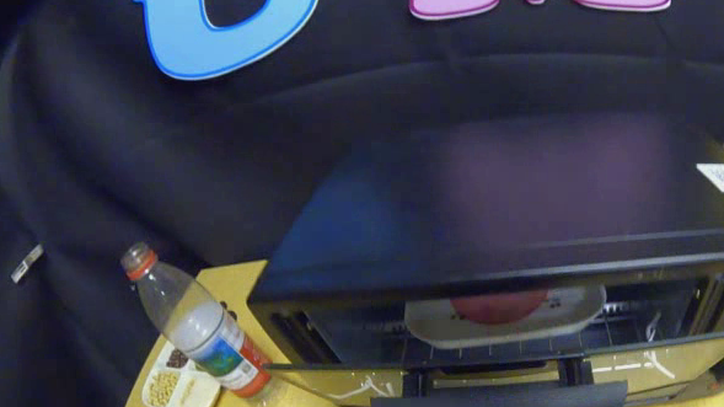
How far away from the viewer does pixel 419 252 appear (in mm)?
201

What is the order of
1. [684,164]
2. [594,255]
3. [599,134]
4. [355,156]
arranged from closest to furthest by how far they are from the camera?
[594,255], [684,164], [599,134], [355,156]

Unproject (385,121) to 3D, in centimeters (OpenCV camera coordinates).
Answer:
(2.6, -13.3, 56.5)

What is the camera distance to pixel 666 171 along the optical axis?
200 mm

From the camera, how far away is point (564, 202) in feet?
0.662

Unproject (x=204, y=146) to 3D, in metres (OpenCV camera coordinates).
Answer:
(-0.268, -0.116, 0.628)

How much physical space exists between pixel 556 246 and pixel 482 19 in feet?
1.405

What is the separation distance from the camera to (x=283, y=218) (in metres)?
0.680

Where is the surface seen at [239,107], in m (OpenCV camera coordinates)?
(-0.199, -0.171, 0.587)

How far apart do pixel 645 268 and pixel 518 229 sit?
0.226 feet

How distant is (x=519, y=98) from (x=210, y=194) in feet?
1.689

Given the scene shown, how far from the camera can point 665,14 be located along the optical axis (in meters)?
0.396

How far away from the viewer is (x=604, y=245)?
0.162 meters

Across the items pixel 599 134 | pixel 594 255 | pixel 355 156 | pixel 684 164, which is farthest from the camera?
pixel 355 156

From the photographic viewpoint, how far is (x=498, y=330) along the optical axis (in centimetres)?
28.6

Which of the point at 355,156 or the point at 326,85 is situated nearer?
the point at 355,156

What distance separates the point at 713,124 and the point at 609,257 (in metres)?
0.548

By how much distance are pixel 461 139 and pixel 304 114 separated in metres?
0.319

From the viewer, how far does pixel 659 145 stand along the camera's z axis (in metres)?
0.235

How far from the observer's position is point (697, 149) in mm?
218

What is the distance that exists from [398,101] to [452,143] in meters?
0.251

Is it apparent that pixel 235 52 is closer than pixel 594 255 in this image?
No
